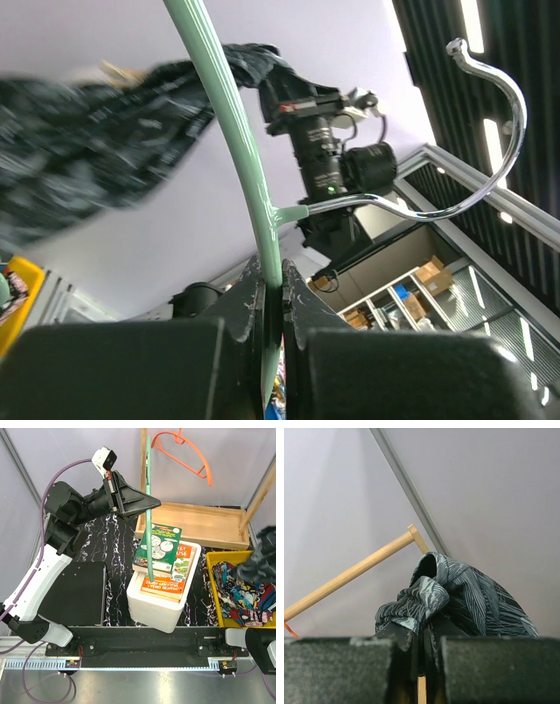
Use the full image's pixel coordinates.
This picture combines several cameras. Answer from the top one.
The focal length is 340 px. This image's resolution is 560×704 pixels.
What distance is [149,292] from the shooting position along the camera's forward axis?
909 millimetres

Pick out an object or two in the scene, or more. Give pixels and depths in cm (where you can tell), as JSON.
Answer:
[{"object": "metal hook", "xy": [518, 112]}, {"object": "bar", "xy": [229, 131], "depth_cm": 8.9}]

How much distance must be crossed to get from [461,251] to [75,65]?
4681mm

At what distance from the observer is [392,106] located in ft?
2.58

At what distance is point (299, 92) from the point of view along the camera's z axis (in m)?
0.43

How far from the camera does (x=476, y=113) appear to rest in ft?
9.25

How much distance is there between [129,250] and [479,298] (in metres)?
4.47

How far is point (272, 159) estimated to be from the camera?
0.78 m

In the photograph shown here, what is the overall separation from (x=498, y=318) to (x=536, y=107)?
2776 millimetres

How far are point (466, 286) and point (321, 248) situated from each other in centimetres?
459.4

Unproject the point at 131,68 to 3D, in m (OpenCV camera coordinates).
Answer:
(-0.272, -0.263, 0.614)

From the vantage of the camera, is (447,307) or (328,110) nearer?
(328,110)

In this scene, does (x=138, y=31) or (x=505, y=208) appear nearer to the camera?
(x=138, y=31)

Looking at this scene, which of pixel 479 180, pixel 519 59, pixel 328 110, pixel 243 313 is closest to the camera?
pixel 243 313

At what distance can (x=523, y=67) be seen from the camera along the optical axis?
2116 millimetres

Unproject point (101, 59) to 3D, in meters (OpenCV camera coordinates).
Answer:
(-0.317, -0.271, 0.596)

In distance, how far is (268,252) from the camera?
0.10m

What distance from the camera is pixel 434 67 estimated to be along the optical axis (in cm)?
305.8
